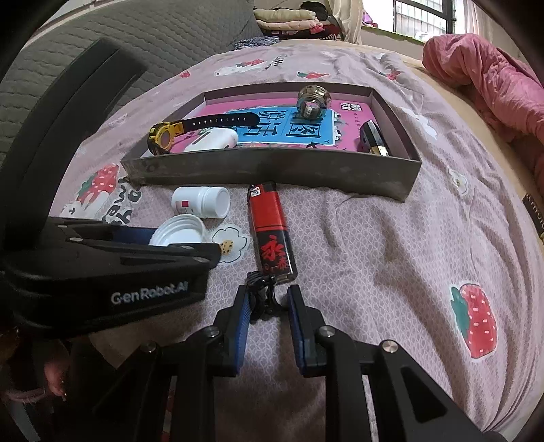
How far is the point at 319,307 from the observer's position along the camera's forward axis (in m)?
0.117

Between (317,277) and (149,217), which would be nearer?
(317,277)

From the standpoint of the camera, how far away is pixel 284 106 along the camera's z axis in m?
0.268

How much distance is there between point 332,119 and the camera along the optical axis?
227mm

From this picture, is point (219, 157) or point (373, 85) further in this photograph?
point (373, 85)

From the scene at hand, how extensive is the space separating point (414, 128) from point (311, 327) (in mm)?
280

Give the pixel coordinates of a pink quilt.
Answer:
[493, 78]

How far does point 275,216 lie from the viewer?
0.147 m

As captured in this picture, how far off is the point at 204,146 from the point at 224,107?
17.9 cm

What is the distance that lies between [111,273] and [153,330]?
101 millimetres

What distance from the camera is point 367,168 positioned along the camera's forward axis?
0.443 feet

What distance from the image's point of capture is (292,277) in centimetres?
13.0

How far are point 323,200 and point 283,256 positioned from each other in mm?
53

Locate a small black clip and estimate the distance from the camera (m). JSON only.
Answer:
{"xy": [260, 296], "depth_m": 0.117}

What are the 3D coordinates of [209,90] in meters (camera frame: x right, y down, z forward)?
(-0.140, -0.338, 0.376)

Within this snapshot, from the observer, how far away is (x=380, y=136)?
0.156m

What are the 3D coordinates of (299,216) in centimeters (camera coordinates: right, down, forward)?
(2.1, -1.6, 15.2)

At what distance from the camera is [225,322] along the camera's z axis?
0.083 meters

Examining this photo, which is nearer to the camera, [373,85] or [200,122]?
[200,122]
